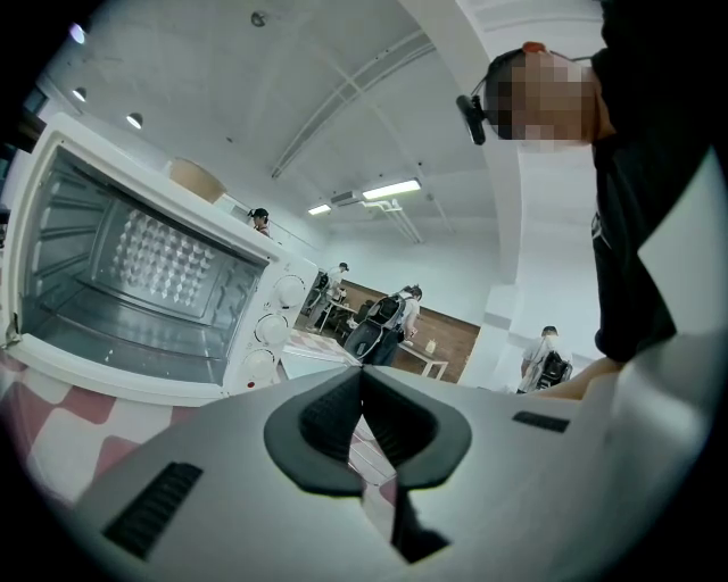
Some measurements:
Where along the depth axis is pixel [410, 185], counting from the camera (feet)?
I'd say 7.7 feet.
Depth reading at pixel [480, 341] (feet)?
Roughly 7.2 feet.
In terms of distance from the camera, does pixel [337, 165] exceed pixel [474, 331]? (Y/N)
Y.
